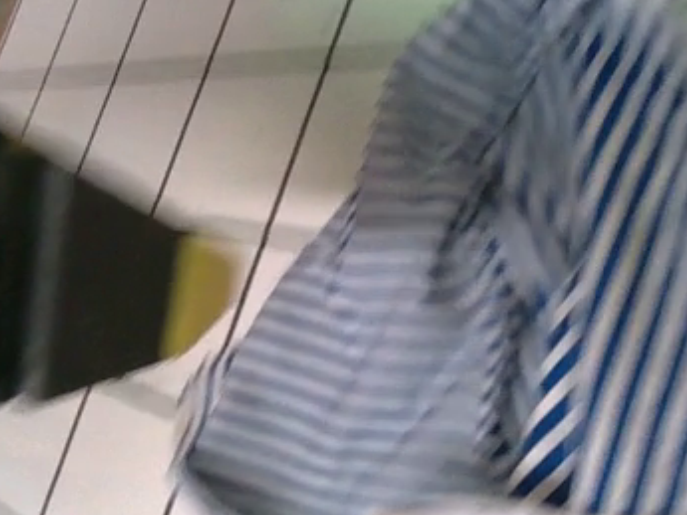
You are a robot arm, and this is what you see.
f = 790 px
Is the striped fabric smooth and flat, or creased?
Creased, with folds

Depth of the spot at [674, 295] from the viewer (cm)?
About 25.5 centimetres.

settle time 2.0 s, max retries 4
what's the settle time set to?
The settle time is set to 2.0 s.

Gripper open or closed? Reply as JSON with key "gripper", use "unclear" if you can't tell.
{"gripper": "unclear"}

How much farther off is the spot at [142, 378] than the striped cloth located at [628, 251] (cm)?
About 15.3 centimetres.

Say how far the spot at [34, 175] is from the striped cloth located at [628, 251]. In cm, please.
About 19.1 centimetres.

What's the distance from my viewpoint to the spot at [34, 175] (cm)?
About 17.3 centimetres.

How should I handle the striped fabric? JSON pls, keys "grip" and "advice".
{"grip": "gentle pinch", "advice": "grab a single fold or edge and lift slowly so it doesn't snag"}

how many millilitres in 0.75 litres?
0.75 litres is 750 millilitres.

